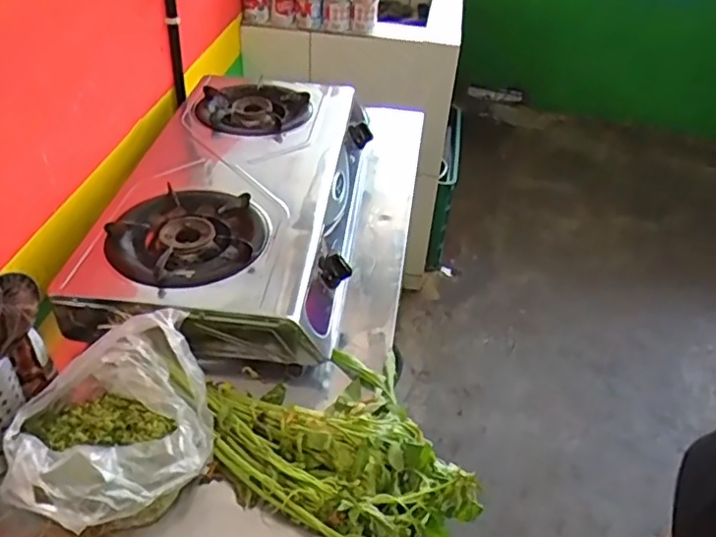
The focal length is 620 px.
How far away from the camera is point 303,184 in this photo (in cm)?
104.3

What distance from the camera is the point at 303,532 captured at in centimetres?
67.9

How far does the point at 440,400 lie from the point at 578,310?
60.8cm

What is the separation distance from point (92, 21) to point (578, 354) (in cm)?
158.0

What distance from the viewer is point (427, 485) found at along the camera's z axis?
0.724 m

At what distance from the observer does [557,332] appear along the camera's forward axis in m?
1.966

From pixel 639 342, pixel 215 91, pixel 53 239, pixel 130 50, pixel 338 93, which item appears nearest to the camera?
pixel 53 239

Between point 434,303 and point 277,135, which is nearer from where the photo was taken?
point 277,135

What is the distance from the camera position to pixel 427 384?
175.4 centimetres

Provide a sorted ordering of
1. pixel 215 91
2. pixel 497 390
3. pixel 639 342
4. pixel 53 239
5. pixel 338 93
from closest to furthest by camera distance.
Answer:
pixel 53 239, pixel 215 91, pixel 338 93, pixel 497 390, pixel 639 342

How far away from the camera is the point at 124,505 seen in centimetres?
59.4

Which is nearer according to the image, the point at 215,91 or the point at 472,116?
the point at 215,91

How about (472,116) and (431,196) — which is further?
(472,116)

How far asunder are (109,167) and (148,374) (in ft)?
1.446

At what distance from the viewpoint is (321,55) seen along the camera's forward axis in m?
1.552

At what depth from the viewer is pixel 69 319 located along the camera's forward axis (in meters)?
0.796

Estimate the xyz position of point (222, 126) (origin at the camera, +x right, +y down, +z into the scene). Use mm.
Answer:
(-240, -252, 1101)

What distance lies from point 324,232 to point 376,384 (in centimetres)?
24.2

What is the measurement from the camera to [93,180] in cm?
97.3

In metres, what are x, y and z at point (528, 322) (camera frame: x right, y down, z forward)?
(0.535, 0.168, 1.961)

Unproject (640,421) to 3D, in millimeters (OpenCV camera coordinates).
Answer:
(773, 418, 1712)

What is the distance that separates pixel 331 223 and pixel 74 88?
0.434m

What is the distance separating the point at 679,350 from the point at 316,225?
4.942 feet
